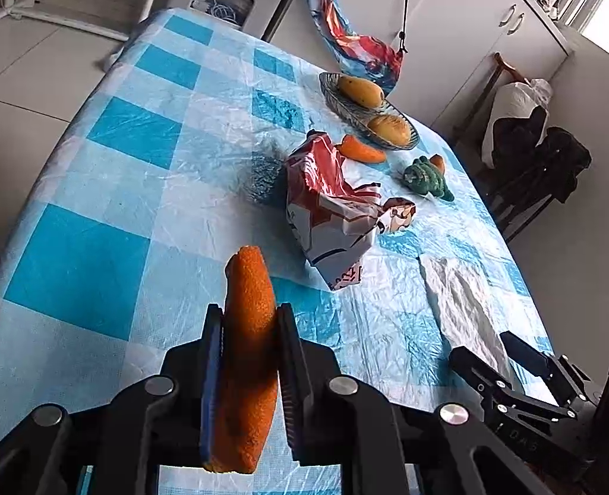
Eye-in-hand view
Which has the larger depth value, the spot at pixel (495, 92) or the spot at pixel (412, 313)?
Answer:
spot at pixel (495, 92)
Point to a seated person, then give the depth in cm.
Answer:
Seated person not found.
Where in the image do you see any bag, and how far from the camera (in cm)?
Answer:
(462, 306), 29 cm
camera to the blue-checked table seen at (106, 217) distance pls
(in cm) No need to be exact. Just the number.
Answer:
16
